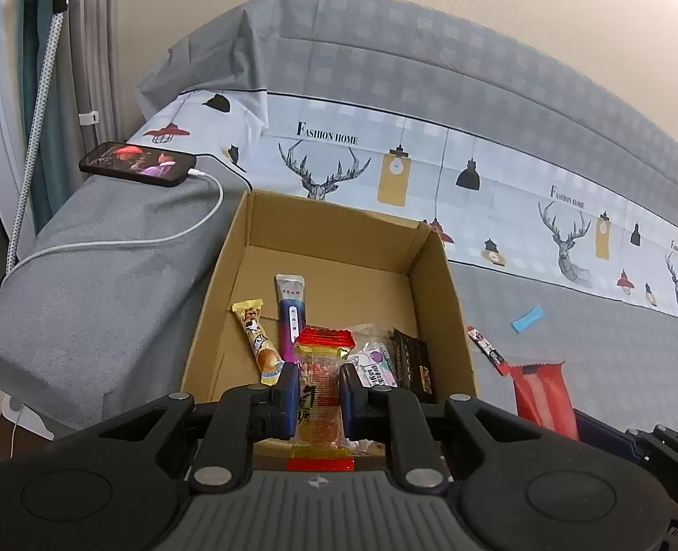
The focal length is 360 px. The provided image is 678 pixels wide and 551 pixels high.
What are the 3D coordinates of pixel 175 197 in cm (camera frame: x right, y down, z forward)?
(-18.9, -9.2, 37.9)

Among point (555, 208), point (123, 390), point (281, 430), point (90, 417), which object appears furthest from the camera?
point (555, 208)

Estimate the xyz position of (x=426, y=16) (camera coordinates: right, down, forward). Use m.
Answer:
(0.187, -0.533, 0.582)

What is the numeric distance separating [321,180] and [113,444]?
0.701 metres

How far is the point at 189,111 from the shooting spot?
54.5cm

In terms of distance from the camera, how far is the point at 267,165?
0.680m

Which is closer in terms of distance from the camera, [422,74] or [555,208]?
[422,74]

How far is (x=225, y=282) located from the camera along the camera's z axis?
41.5 centimetres

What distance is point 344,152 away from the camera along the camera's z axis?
705 millimetres

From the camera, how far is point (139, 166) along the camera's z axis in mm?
390

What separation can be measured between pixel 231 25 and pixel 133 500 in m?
0.775

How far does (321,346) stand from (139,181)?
0.360m

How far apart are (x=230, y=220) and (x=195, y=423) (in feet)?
1.246

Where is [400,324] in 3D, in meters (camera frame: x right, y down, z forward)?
(0.086, 0.067, 0.493)

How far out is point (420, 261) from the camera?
0.533 metres

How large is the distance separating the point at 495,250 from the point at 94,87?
1.051 meters

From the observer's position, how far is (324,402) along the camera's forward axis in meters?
0.140

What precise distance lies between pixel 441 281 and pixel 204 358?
11.98 inches

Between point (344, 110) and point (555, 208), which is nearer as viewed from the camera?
point (344, 110)

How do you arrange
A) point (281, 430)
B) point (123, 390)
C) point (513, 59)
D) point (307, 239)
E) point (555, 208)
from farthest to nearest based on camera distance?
point (555, 208) > point (513, 59) > point (307, 239) > point (123, 390) > point (281, 430)

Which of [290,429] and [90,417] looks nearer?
[290,429]

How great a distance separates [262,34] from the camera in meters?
0.579

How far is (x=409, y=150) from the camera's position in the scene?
0.706 metres
